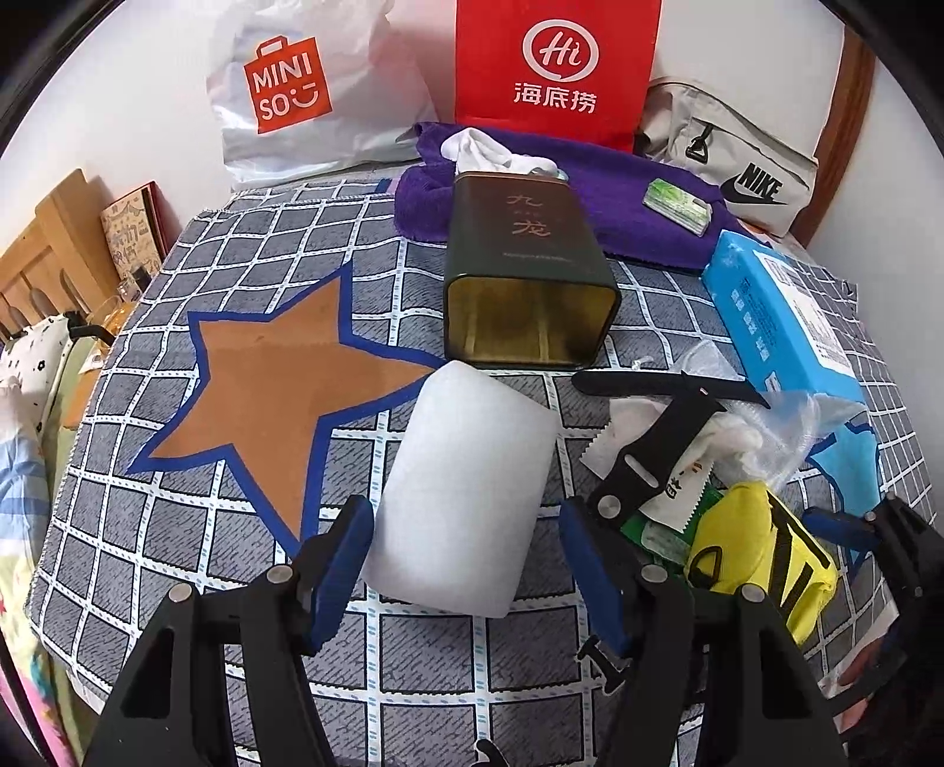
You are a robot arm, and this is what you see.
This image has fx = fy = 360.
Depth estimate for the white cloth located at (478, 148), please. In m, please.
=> The camera is 0.267 metres from the white cloth located at (478, 148).
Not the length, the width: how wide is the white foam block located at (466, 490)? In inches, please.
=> Maybe 1.9 inches.
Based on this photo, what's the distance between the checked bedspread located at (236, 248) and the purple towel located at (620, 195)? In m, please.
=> 0.387 metres or so.
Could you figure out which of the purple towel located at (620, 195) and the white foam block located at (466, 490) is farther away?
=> The purple towel, I'd say.
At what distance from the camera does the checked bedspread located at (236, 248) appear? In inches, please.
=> Looks like 9.7 inches.
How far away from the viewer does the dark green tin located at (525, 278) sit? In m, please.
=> Somewhere near 0.142 metres.
